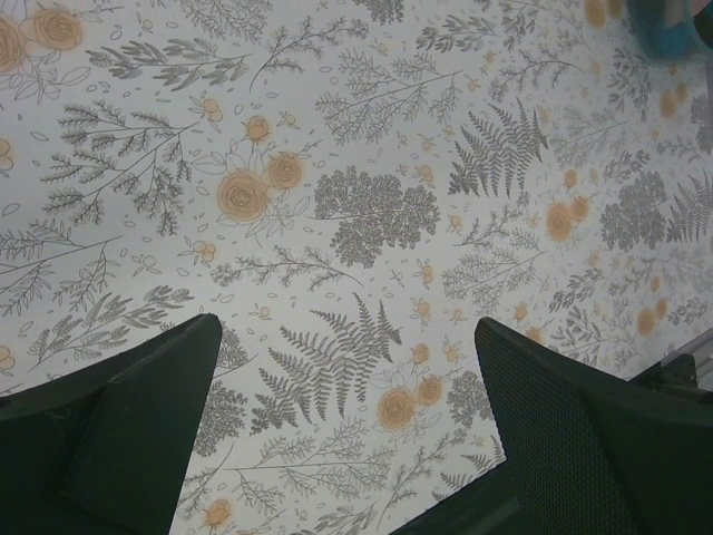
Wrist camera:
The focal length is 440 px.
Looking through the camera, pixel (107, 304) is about 30 centimeters away.
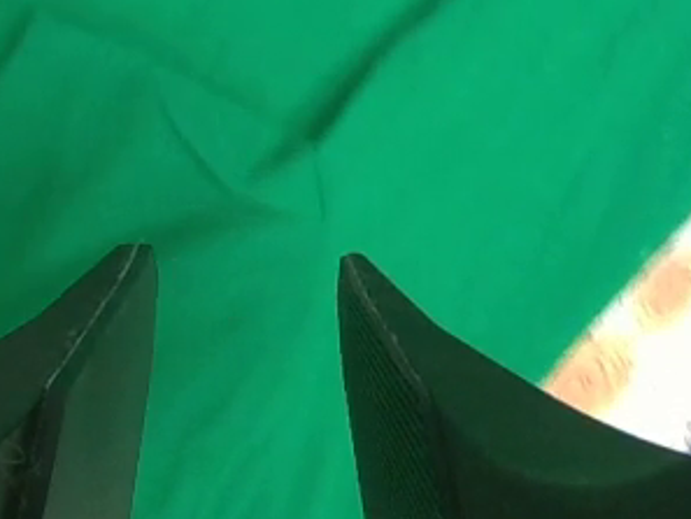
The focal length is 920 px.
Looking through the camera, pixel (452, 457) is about 7 centimeters away.
